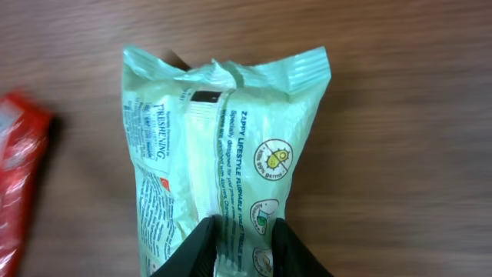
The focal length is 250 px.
Question: Which side of the frame, left or right, would you cut away to lose the red packet at <24, 118> while keeping the pale green packet at <217, 118>?
Answer: left

Question: Bucketing x into two bins where bin 0 is the left half, which does the red packet at <24, 118> fall in, column 1 or column 0?
Answer: column 0

Question: First claim: the pale green packet at <217, 118> is not nearer the camera than the red packet at <24, 118>. Second claim: the red packet at <24, 118> is not nearer the camera than the pale green packet at <217, 118>. Which is mistaken, the first claim or the second claim?
Answer: the first claim

Question: Stretching a string straight from the camera to each, which of the red packet at <24, 118> or the pale green packet at <217, 118> needs less string?
Answer: the pale green packet

